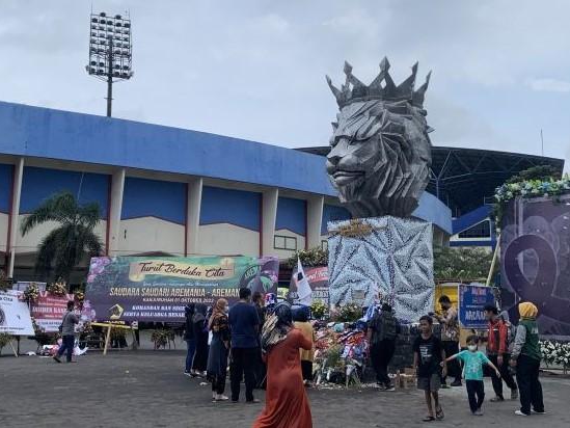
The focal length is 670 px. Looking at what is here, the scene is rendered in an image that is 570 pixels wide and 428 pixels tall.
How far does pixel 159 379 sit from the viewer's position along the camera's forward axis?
12.7 metres

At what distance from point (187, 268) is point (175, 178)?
1995 cm

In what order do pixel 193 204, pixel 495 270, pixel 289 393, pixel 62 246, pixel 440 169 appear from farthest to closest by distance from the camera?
pixel 440 169, pixel 193 204, pixel 62 246, pixel 495 270, pixel 289 393

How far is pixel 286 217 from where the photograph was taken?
148 ft

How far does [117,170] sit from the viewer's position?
122 feet

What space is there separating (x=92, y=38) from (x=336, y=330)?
44.9 metres

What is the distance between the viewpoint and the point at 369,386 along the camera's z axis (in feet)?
37.6

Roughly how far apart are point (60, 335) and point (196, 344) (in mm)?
7565

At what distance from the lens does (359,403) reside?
31.6ft

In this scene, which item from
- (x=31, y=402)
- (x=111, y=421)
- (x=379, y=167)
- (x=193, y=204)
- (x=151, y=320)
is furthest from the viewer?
(x=193, y=204)

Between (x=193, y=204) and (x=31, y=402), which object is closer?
(x=31, y=402)

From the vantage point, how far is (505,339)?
995 centimetres

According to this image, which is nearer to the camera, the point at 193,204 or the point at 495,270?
the point at 495,270

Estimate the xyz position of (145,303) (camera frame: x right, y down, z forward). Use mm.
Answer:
(-4117, 2662, 19907)

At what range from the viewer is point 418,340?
8778 millimetres

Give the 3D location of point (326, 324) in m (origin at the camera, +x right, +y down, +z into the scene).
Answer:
(0.82, 2.17, 13.06)

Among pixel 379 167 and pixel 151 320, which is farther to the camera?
pixel 151 320

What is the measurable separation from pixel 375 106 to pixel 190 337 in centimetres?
606

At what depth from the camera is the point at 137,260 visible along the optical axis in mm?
20422

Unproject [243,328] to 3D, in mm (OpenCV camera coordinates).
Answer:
(-589, 1633, 9501)

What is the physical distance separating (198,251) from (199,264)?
20.3 meters

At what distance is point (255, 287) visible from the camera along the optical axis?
762 inches

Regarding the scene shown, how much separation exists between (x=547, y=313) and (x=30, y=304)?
45.3ft
